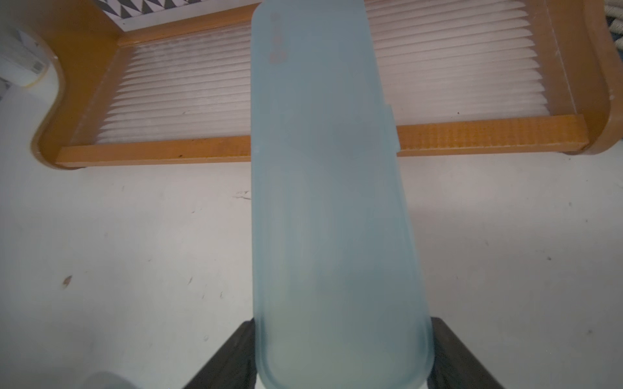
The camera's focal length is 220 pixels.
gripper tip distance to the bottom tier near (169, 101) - 273 millimeters.
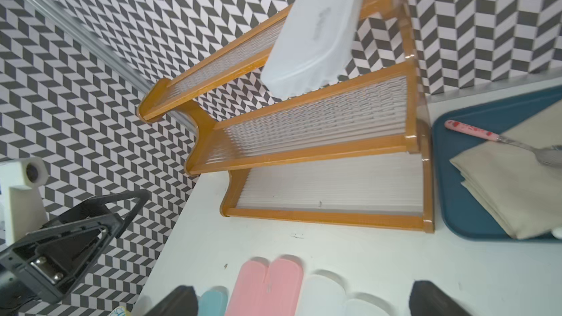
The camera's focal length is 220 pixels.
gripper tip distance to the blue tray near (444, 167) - 377 millimeters.
